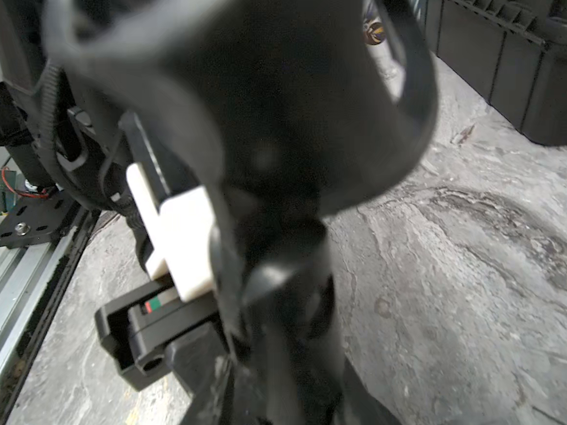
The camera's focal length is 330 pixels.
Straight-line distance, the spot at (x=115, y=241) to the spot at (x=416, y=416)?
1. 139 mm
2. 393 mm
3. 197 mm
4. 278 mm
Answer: 4.
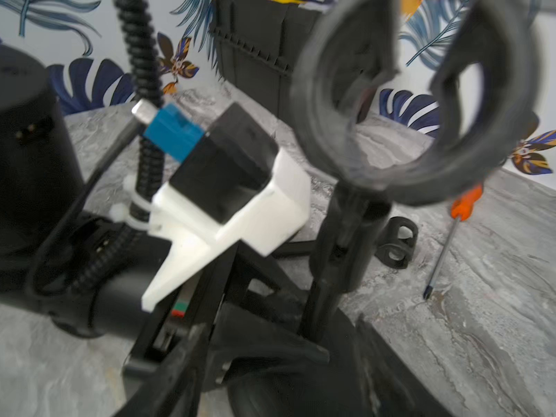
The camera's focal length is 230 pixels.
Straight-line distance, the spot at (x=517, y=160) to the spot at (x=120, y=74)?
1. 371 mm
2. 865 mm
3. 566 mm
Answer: 2.
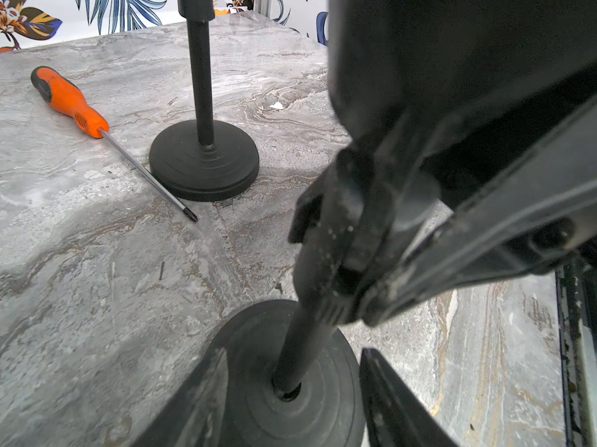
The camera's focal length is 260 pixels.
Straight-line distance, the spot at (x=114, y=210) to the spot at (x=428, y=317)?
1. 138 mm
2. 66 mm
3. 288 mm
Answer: 3.
